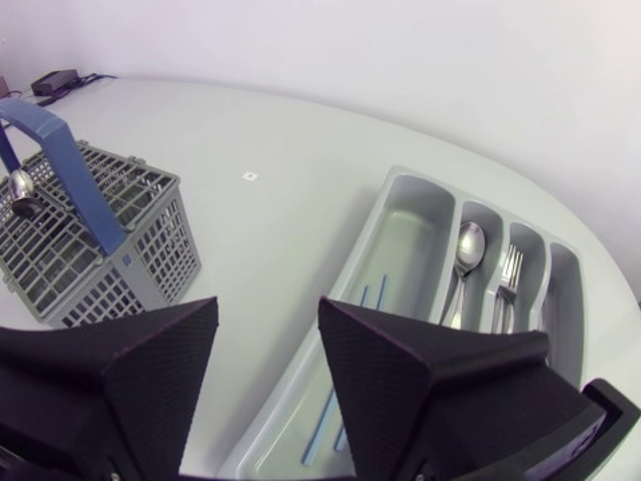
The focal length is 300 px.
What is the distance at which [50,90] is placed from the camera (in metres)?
0.609

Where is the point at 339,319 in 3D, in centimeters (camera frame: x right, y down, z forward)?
(0.7, 2.8, 10.4)

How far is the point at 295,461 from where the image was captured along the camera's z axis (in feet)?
0.621

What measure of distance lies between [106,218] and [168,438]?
134 millimetres

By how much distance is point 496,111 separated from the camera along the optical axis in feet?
1.462

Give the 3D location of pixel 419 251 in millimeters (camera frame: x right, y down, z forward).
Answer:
(114, 14, 335)

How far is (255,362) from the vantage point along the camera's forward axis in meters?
0.242

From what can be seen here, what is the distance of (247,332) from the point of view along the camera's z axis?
260mm

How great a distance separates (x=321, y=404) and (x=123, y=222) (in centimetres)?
20.6

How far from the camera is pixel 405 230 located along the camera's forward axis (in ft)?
1.157

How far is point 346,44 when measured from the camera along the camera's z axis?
1.532 ft

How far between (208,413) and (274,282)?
0.464 ft

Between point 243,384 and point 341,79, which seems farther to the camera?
point 341,79

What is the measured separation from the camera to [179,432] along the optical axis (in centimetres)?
7.9

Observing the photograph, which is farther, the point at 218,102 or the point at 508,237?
the point at 218,102

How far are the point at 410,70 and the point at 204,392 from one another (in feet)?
1.813

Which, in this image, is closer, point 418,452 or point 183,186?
point 418,452

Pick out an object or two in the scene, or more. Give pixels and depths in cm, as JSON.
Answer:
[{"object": "fork", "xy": [509, 279], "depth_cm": 30.3}]
